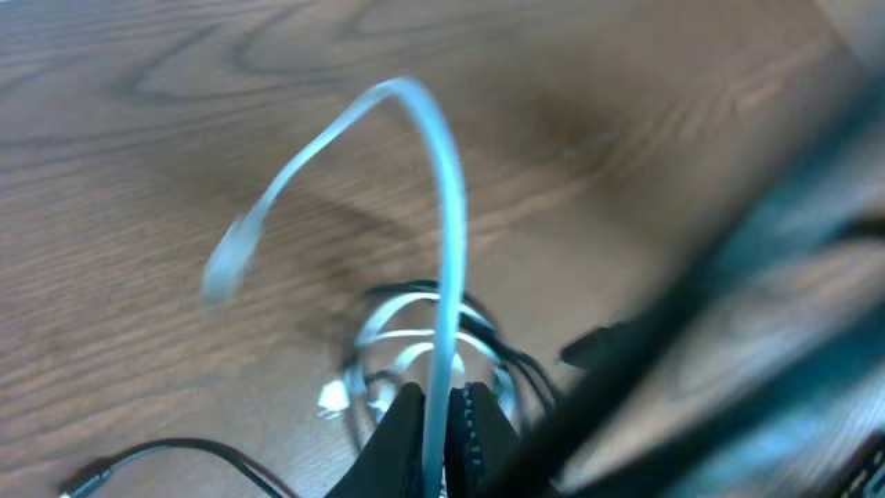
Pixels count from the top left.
Need the plug near column 231, row 255's length.
a) 0.034 meters
b) 0.050 meters
c) 0.074 meters
d) 0.023 meters
c
Is the width of the plug near column 231, row 255 above 0.01 meters?
a) Yes
b) No
a
What's the distance from my viewpoint to the plug near column 231, row 255?
a) 0.902 meters
b) 0.357 meters
c) 0.567 meters
b
